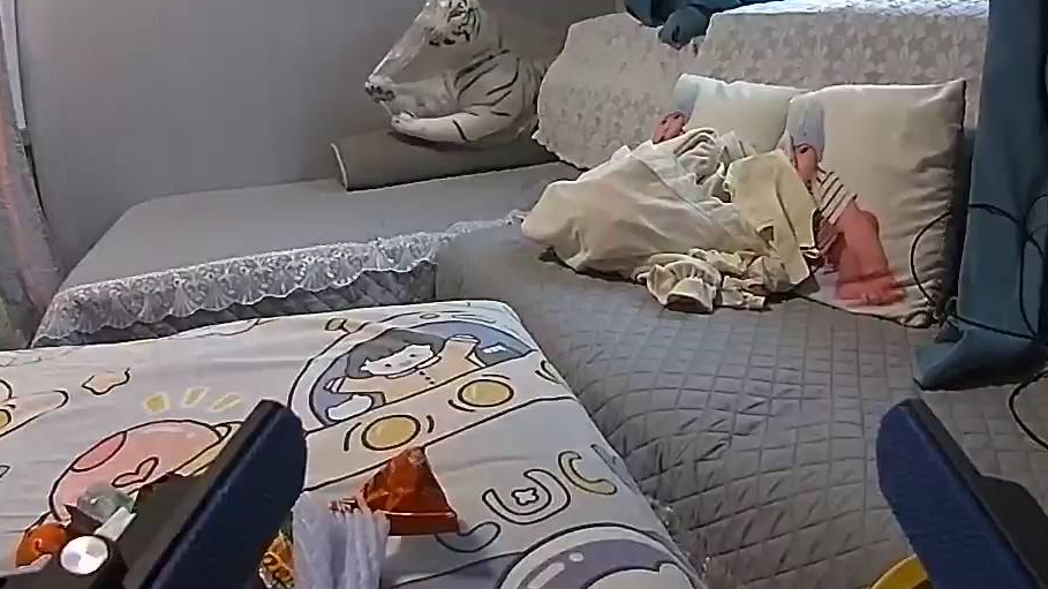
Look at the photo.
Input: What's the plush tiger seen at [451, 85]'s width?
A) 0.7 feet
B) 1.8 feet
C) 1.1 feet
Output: B
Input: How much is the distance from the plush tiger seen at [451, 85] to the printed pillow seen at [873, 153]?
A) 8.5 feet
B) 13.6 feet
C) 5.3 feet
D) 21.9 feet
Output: C
